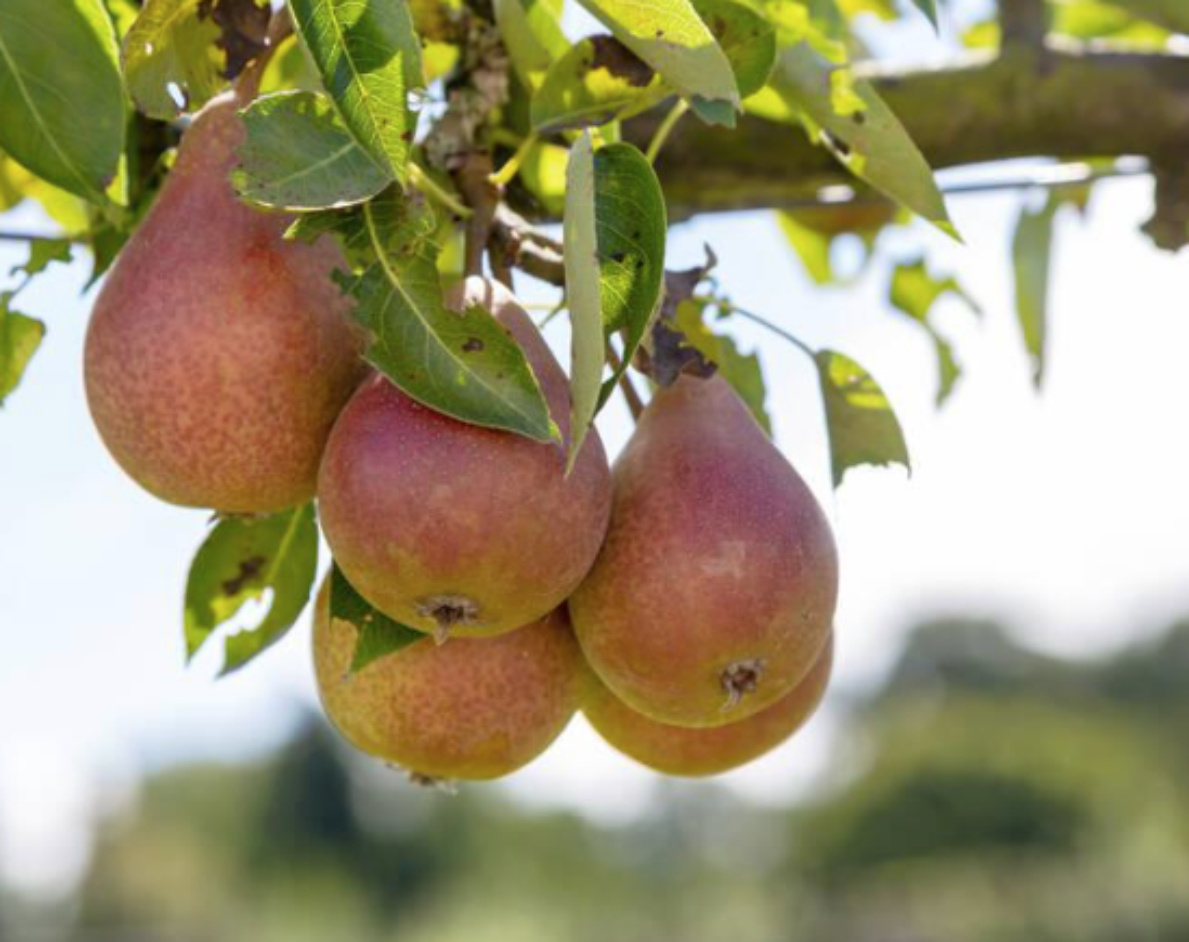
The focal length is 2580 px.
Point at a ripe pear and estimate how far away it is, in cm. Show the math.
Position in the image: (219, 343)
Edge pixels: (206, 109), (232, 512)
Size in the image = sqrt((232 - 206)^2 + (512 - 109)^2) = 404 px
Physical size ≈ 9.5 cm
Depth = focal length * physical size / size in the image = 2580 * 9.5 / 404 = 60.7 cm
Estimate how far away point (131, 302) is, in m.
0.605
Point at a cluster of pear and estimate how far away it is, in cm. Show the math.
Position in the image: (468, 507)
Edge pixels: (105, 286), (806, 715)
Size in the image = sqrt((806 - 105)^2 + (715 - 286)^2) = 822 px
Physical size ≈ 19.6 cm
Depth = focal length * physical size / size in the image = 2580 * 19.6 / 822 = 61.5 cm
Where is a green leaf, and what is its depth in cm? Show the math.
Position in the image: (581, 293)
Edge pixels: (572, 466), (581, 137)
Size in the image = sqrt((581 - 572)^2 + (466 - 137)^2) = 329 px
Physical size ≈ 7.1 cm
Depth = focal length * physical size / size in the image = 2580 * 7.1 / 329 = 55.7 cm
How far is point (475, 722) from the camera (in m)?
0.650
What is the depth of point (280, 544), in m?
0.702
